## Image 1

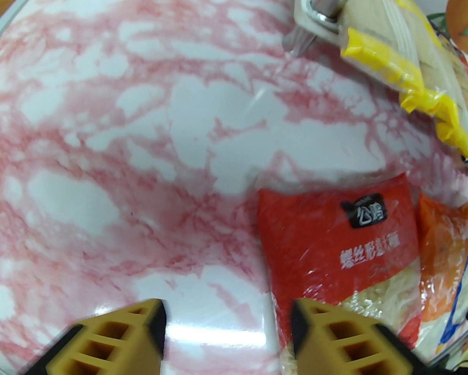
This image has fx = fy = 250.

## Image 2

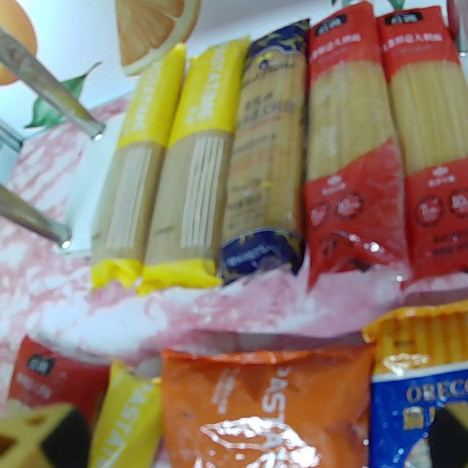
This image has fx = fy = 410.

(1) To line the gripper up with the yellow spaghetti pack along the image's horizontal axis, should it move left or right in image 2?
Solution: Left
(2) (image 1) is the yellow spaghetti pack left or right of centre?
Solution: Right
